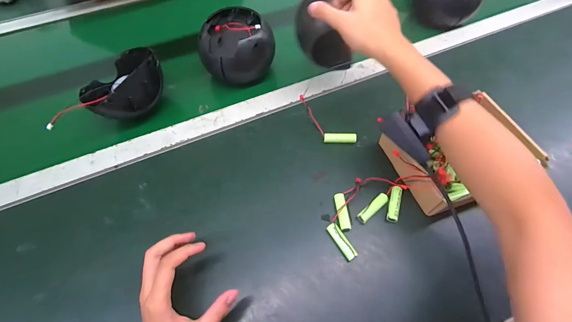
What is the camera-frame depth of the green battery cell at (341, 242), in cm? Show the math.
Edge pixels: (329, 224), (353, 259)
Physical span across the line of sight ≈ 5.5 cm
Span in pixels = √((353 - 329)² + (259 - 224)²) = 42 px
Focal length ≈ 280 px
Depth = focal length × physical span / span in pixels = 280 × 5.5 / 42 = 36.7 cm
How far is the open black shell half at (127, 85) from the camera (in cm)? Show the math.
Edge pixels: (87, 109), (153, 52)
Physical span across the line of sight ≈ 14.1 cm
Span in pixels = √((153 - 87)² + (109 - 52)²) = 87 px
Depth = focal length × physical span / span in pixels = 280 × 14.1 / 87 = 45.4 cm
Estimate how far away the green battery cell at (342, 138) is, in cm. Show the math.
Edge pixels: (323, 138), (357, 138)
Physical span across the line of sight ≈ 5.3 cm
Span in pixels = 357 - 323 = 34 px
Depth = focal length × physical span / span in pixels = 280 × 5.3 / 34 = 43.6 cm
